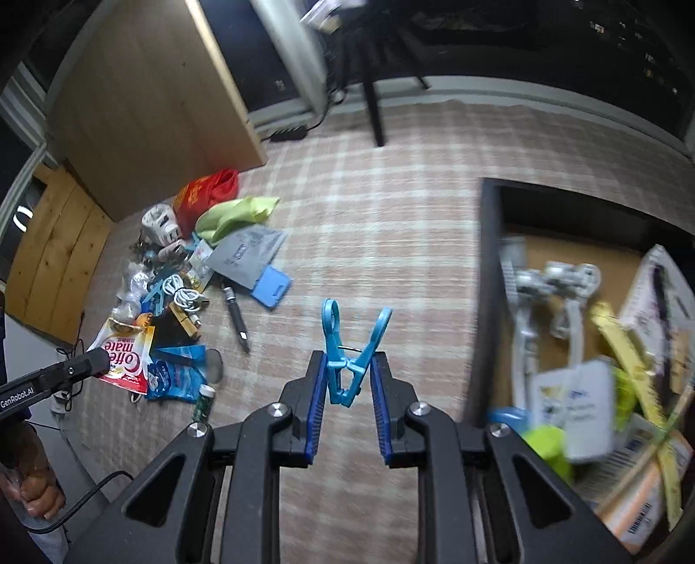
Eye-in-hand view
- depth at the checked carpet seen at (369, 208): 26.5 centimeters
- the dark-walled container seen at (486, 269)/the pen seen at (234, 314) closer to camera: the dark-walled container
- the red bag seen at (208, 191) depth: 30.2 centimeters
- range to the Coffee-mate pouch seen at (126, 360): 24.1 centimeters
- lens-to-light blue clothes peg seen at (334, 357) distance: 11.4 centimeters
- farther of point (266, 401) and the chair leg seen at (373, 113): the chair leg seen at (373, 113)
